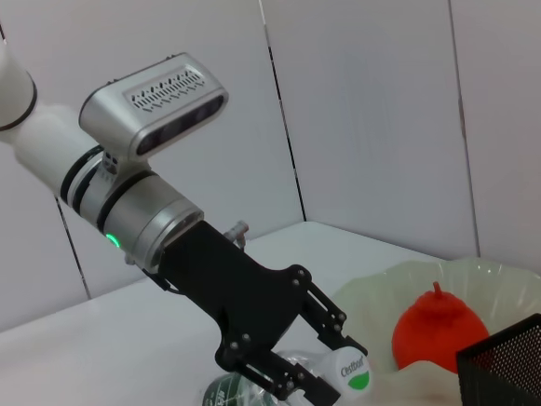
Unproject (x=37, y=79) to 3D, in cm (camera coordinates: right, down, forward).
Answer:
(-33.4, -17.7, 83.0)

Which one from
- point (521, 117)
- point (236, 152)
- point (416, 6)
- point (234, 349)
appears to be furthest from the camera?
point (236, 152)

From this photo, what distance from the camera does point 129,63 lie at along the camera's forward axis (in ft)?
2.889

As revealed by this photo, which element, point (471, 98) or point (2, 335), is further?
point (2, 335)

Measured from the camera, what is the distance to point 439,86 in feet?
2.231

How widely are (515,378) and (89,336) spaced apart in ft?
1.840

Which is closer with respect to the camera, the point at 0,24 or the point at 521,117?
the point at 521,117

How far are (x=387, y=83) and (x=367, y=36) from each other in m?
0.069

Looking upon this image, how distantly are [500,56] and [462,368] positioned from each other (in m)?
0.382

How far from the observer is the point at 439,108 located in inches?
27.13

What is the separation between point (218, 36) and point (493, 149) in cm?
49.6

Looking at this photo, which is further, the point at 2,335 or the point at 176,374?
the point at 2,335

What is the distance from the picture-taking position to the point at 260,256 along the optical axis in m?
0.914

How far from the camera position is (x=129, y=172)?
0.379 metres

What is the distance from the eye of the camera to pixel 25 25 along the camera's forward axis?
81.3 centimetres

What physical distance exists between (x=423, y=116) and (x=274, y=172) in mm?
357

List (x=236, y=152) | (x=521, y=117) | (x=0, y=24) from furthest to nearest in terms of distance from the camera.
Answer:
(x=236, y=152) → (x=0, y=24) → (x=521, y=117)

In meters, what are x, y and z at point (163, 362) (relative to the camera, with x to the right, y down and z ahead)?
(-0.121, 0.181, 0.645)

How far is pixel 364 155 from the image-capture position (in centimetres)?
84.5

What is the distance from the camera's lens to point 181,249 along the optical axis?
375 millimetres

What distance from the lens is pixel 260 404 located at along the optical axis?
16.84 inches

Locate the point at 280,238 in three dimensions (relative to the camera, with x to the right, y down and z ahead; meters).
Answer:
(0.018, 0.062, 0.977)

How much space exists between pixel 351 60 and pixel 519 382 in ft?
1.781
